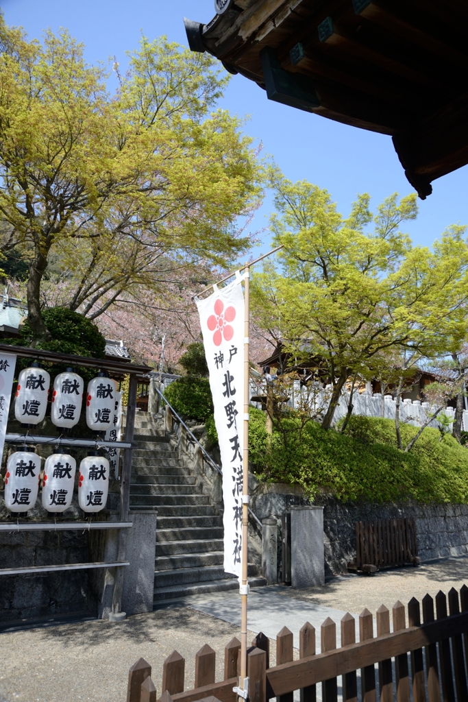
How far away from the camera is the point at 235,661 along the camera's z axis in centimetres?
258

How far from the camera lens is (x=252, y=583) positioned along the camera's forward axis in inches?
333

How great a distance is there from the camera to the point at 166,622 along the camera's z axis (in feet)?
21.1

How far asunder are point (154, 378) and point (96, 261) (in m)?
8.82

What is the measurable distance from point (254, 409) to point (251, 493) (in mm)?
3204

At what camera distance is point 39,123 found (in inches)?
306

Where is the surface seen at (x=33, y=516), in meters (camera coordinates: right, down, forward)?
(-3.16, 2.62, 7.30)

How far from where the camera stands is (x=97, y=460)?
21.6 feet

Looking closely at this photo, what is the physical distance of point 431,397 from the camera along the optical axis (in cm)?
2295

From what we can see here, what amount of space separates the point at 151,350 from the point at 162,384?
6.06m

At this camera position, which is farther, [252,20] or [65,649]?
[65,649]

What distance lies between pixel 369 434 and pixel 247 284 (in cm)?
1237

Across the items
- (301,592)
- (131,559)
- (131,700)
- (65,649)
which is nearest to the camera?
(131,700)

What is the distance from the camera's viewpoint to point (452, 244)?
11.1 m

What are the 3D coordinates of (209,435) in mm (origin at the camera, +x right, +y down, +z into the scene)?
(-625, 2142, 11695)

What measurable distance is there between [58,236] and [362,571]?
9.30 metres

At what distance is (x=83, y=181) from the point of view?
8477 mm

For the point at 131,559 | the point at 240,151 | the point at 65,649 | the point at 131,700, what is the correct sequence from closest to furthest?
the point at 131,700, the point at 65,649, the point at 131,559, the point at 240,151

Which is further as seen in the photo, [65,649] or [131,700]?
[65,649]

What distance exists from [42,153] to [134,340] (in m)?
16.2

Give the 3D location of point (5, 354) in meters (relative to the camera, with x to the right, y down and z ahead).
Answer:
(-2.99, 0.05, 6.06)

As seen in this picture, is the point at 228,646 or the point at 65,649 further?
the point at 65,649

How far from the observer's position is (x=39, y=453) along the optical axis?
8031 mm
